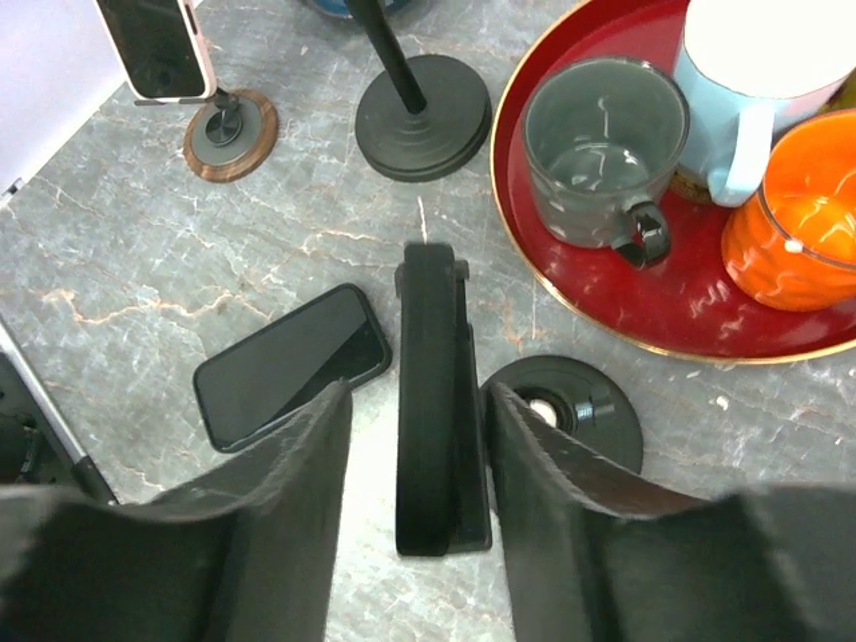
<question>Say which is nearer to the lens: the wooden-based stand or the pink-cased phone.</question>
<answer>the pink-cased phone</answer>
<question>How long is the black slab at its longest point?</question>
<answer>about 6.8 cm</answer>
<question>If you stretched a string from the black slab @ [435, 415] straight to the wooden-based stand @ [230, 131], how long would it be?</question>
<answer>about 43.3 cm</answer>
